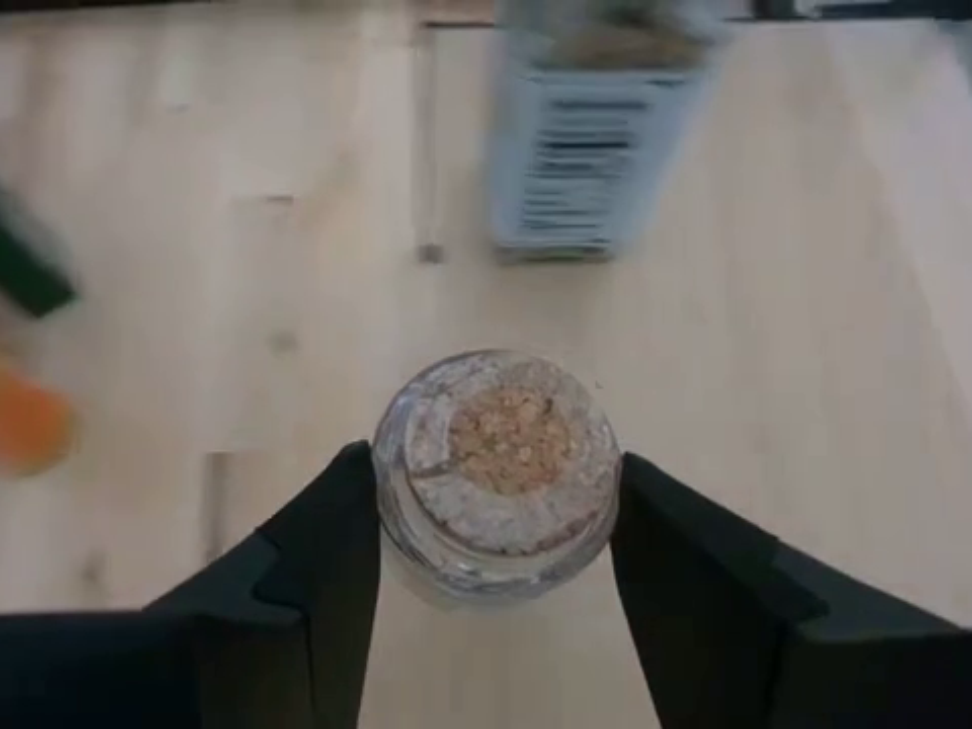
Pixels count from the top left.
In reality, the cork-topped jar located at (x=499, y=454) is 35 mm wide.
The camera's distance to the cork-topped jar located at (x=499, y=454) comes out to 93 mm.
